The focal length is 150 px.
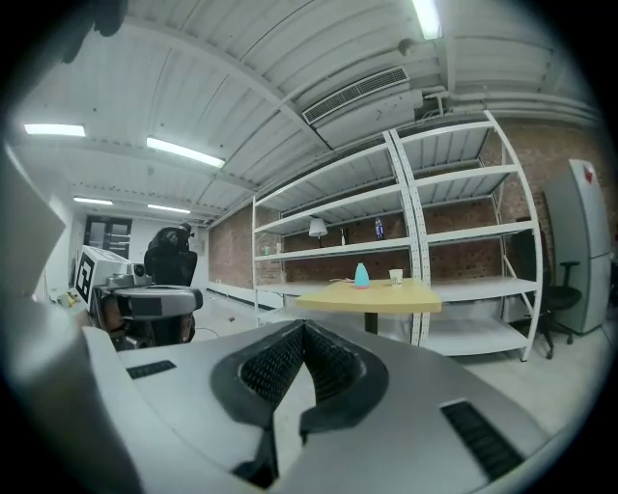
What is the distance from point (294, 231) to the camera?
7.647 feet

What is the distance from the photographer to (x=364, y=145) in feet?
5.852

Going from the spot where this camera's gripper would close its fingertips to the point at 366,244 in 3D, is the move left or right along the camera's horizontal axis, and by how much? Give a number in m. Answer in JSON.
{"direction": "right", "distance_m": 0.494}

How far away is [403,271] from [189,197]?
16.322ft

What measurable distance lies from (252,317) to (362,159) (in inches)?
109.30

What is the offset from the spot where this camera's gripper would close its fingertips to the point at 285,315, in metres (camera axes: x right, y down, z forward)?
(-0.265, 0.884, 1.814)

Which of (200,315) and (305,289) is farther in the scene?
(200,315)

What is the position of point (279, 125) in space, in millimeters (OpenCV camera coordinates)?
(-369, -1781, 1749)

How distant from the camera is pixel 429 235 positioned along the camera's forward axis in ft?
2.729

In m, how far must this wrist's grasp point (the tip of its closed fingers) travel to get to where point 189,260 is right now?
1.196

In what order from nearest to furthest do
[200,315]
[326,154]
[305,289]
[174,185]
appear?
[305,289], [326,154], [200,315], [174,185]

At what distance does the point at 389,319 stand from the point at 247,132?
318.6 centimetres

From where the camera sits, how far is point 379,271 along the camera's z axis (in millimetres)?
1611

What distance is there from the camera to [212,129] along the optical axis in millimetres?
1570

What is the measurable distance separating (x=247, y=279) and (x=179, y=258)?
8.528 ft

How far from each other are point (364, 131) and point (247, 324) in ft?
10.660

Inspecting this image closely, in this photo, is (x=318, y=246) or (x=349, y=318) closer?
(x=349, y=318)

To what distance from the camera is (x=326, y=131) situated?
1.600 meters

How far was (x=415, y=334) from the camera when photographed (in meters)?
0.817

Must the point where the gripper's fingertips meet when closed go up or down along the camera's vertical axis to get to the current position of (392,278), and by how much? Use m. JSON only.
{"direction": "down", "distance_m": 0.112}

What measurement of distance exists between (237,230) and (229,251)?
2.347 ft

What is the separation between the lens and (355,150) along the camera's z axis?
6.146 ft

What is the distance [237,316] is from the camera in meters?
2.361

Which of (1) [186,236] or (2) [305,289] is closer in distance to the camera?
(1) [186,236]

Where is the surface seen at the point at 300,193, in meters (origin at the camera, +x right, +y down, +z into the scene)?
(-0.056, -0.738, 1.907)

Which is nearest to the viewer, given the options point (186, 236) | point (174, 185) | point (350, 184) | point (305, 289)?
point (186, 236)

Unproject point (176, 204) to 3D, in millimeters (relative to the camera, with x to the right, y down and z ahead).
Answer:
(-3670, -1254, 3278)
